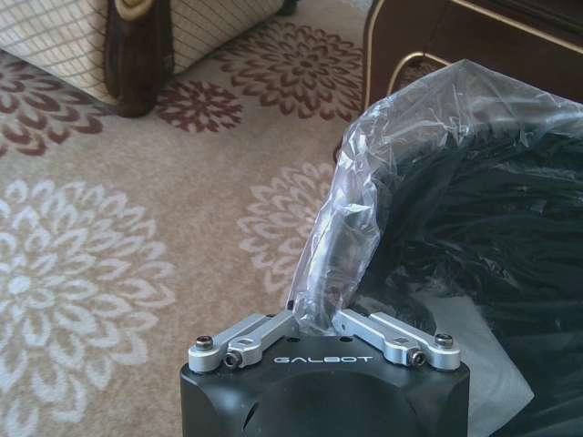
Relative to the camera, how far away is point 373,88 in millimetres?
710

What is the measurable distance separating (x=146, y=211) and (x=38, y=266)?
0.190m

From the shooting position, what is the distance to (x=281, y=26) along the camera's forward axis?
125.8cm

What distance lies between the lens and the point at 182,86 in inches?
36.65

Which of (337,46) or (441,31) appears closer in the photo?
(441,31)

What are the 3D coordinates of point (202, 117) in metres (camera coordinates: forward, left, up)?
(0.871, 0.222, 0.258)

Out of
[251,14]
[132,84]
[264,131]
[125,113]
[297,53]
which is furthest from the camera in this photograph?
[297,53]

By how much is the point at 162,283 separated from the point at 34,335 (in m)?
0.186

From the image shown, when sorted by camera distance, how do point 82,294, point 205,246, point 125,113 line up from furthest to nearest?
point 125,113
point 205,246
point 82,294

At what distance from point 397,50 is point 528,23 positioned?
0.198m

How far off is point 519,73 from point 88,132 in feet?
2.719

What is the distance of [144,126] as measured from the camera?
81.1 centimetres

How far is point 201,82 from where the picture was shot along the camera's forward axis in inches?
37.69

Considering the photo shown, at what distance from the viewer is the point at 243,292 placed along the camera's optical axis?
0.616 metres

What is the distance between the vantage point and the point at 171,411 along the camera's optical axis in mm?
485

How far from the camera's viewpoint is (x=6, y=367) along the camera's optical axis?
0.476 m

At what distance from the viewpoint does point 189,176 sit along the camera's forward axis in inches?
29.49

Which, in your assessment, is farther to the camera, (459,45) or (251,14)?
(251,14)

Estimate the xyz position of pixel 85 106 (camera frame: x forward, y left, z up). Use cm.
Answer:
(80.6, 47.3, 26.7)

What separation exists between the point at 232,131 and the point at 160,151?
7.10 inches

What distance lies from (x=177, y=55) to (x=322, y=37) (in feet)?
2.076

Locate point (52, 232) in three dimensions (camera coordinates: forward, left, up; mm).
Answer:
(605, 411, -15)

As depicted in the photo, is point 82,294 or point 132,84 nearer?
point 82,294
